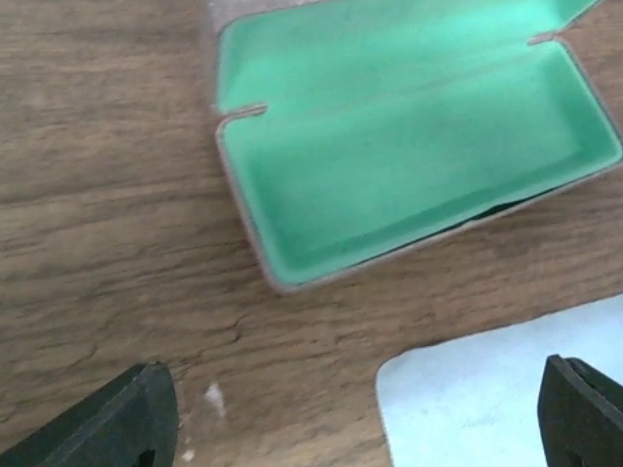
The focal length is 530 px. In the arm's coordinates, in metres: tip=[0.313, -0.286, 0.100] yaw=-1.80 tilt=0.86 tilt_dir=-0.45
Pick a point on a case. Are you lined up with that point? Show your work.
Case: pixel (402, 99)
Where the gripper would land if lowered vertically: (293, 406)
Error right in the image ≈ 0.041 m
Error up in the image ≈ 0.122 m
Image right, in the arm's axes = (cos(yaw), sin(yaw)) = (cos(-1.80), sin(-1.80)) = (-0.227, -0.974)
Image up, in the arm's axes = (-sin(yaw), cos(yaw)) = (0.974, -0.227)
Move = error right * image right + error up * image up = 0.041 * (-0.227, -0.974) + 0.122 * (0.974, -0.227) = (0.110, -0.068) m
Target = tip + move = (0.313, -0.286) + (0.110, -0.068) = (0.423, -0.354) m
Distance to move = sqrt(0.110^2 + (-0.068)^2) = 0.129 m
Lined up (within 0.02 m)? 0.129 >= 0.02, so no
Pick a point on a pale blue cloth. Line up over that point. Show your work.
Pale blue cloth: pixel (456, 401)
Where the gripper would land if lowered vertically: (293, 406)
Error right in the image ≈ 0.058 m
Error up in the image ≈ 0.001 m
Image right, in the arm's axes = (cos(yaw), sin(yaw)) = (cos(-1.80), sin(-1.80)) = (-0.227, -0.974)
Image up, in the arm's axes = (-sin(yaw), cos(yaw)) = (0.974, -0.227)
Move = error right * image right + error up * image up = 0.058 * (-0.227, -0.974) + 0.001 * (0.974, -0.227) = (-0.012, -0.057) m
Target = tip + move = (0.313, -0.286) + (-0.012, -0.057) = (0.301, -0.343) m
Distance to move = sqrt((-0.012)^2 + (-0.057)^2) = 0.058 m
Lined up before moving (within 0.02 m)? 0.058 >= 0.02, so no
